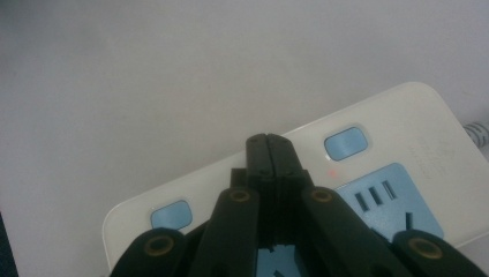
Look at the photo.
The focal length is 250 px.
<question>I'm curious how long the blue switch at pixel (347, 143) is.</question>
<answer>1.8 centimeters</answer>
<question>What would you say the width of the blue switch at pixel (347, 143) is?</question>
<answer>1.1 centimeters</answer>
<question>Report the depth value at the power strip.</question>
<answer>10.9 centimeters</answer>
